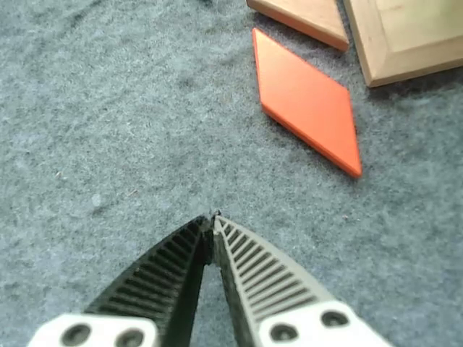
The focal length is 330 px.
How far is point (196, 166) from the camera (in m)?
0.145
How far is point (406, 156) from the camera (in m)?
0.131
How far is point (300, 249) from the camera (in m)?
0.134
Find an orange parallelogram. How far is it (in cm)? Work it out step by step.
Pixel: (307, 100)
Endpoints: (287, 129), (326, 75)
Size in the image = sqrt((326 - 287)^2 + (129 - 75)^2) = 67 px
Actual size ≈ 2.6 cm
Distance from the camera = focal length * actual size / size in the image = 330 * 2.6 / 67 = 12.8 cm
